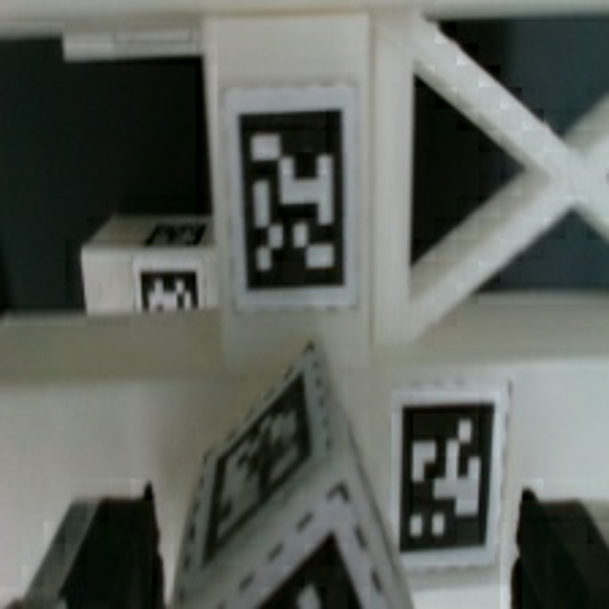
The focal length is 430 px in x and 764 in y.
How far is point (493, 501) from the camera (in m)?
0.096
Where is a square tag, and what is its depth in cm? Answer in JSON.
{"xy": [292, 153], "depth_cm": 8.3}
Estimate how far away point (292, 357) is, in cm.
8.9
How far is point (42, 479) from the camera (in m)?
0.089
